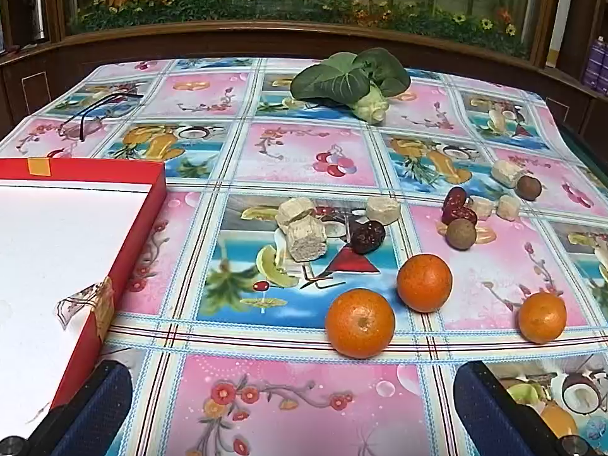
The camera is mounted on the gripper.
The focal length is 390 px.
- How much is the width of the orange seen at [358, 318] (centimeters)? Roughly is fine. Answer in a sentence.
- A gripper closing on the orange seen at [358, 318] needs an opening of about 3cm.
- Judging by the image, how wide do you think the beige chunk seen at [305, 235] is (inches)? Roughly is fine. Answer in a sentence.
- The real-world width of the beige chunk seen at [305, 235] is close to 1in.
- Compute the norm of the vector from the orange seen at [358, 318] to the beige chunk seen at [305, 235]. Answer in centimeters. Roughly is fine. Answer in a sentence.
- The orange seen at [358, 318] and the beige chunk seen at [305, 235] are 7cm apart.
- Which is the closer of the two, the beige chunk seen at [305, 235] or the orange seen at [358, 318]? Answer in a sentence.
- In the depth comparison of the beige chunk seen at [305, 235] and the orange seen at [358, 318], the closer one is the orange.
